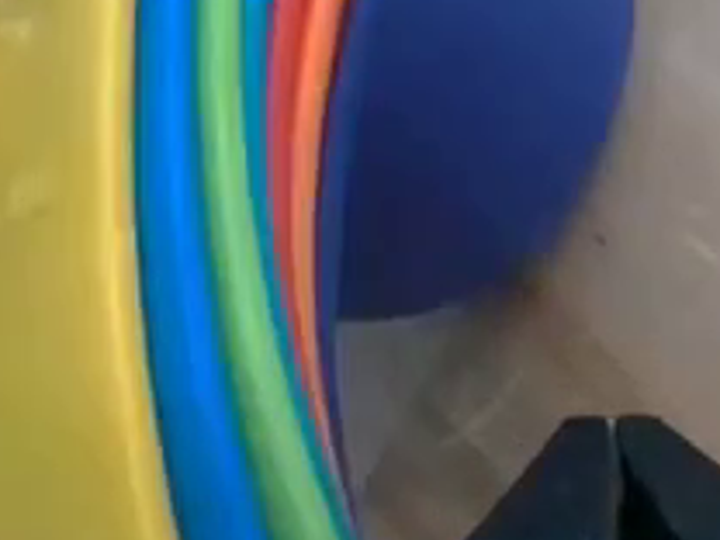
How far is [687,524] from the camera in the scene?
78mm

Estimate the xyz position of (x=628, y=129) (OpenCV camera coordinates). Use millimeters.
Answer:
(35, -18, 144)

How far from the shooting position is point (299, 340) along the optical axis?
0.10 metres

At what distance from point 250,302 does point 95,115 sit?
0.066 ft

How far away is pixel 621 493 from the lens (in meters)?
0.09

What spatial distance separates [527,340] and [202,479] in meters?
0.07

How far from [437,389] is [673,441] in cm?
7.0

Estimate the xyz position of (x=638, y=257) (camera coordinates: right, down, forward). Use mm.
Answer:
(36, -2, 141)

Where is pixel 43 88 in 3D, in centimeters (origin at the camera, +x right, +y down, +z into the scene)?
(-2.7, -1.6, 10.2)

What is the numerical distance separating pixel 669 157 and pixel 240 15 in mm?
64

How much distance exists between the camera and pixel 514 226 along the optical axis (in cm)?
14.5

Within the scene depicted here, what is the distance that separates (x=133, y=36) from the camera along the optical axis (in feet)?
0.32

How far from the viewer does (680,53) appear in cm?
14.0

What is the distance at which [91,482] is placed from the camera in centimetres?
9.3

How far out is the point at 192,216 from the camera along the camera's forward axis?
0.305 ft

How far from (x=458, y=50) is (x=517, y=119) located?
14 mm

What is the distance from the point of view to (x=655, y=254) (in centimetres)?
13.8
